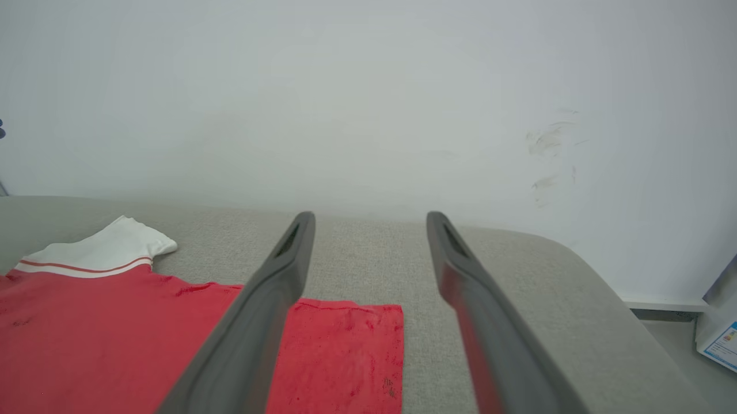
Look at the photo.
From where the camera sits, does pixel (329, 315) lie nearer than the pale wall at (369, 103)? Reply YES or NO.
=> YES
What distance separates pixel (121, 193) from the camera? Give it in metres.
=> ~0.69 m
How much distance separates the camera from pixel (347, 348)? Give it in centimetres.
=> ~24 cm
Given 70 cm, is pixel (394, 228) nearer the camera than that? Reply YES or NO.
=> YES
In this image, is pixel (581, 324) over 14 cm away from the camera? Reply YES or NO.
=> YES
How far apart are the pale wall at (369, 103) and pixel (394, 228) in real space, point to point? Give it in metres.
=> ~0.25 m
